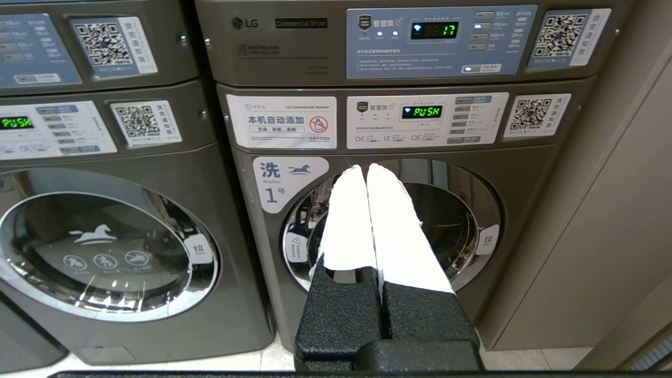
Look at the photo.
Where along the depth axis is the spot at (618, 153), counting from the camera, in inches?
26.8

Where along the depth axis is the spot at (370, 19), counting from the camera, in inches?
19.2

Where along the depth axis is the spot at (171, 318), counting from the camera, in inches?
39.1

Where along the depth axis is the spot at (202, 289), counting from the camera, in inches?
36.4

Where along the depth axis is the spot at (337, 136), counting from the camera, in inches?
24.3

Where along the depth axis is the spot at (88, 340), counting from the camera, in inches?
41.0

